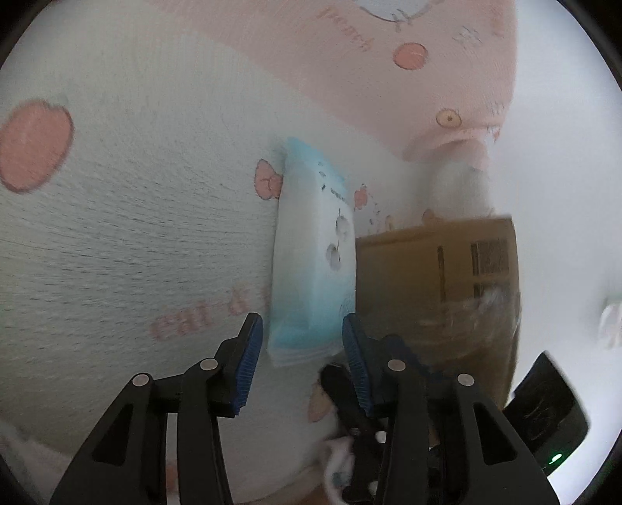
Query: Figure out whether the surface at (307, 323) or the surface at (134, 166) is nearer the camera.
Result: The surface at (134, 166)
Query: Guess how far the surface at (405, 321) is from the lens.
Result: 8 in
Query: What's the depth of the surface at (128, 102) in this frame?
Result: 4 in
